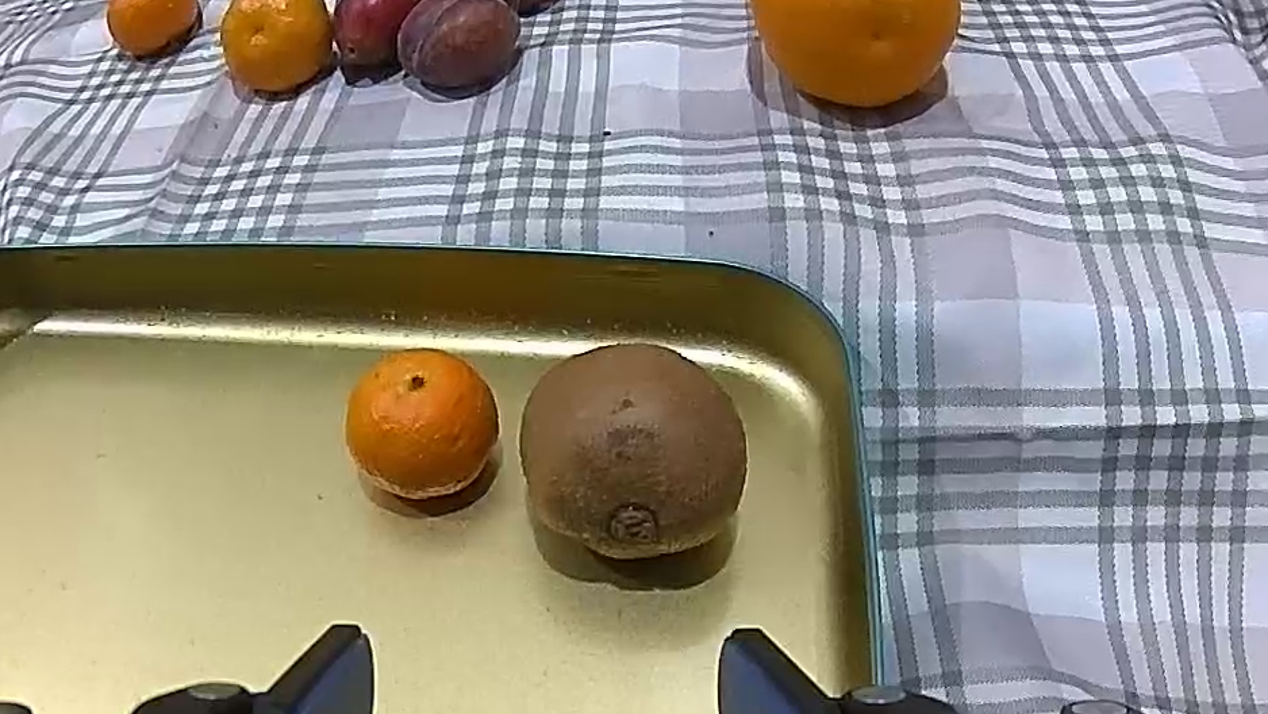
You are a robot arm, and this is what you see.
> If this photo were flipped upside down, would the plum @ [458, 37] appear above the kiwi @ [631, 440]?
no
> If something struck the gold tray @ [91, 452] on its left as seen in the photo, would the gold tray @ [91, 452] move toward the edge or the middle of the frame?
the middle
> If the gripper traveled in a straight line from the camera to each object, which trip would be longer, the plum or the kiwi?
the plum
